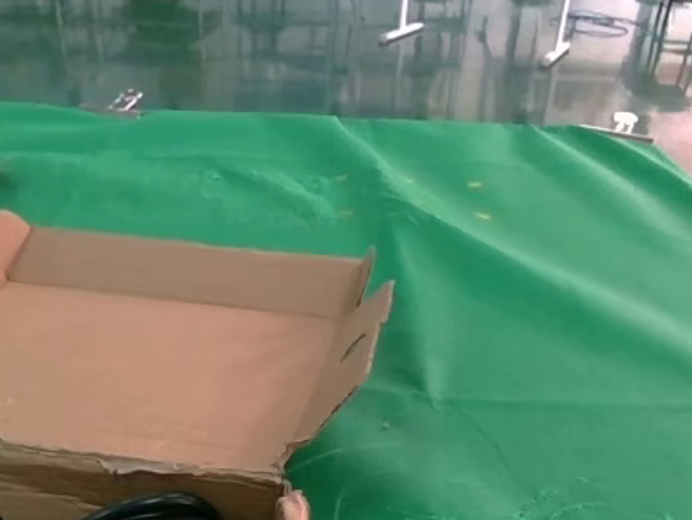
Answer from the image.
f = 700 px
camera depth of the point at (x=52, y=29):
12.9 feet
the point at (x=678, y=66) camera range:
11.3 feet
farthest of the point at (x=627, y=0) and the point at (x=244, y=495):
the point at (x=627, y=0)
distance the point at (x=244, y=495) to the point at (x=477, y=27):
13.0 feet
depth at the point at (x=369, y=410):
1.2 feet
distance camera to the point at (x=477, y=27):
12.8 feet
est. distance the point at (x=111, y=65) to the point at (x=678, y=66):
9.0 feet
